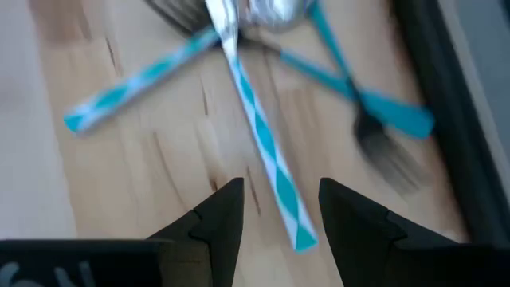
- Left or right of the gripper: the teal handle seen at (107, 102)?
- My answer: left.
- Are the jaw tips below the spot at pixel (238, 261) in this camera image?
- No.
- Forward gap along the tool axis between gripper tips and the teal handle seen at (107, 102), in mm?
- Close to 45 mm.
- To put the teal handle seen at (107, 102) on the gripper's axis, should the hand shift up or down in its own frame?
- The gripper should go up.
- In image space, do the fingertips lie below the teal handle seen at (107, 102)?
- Yes.
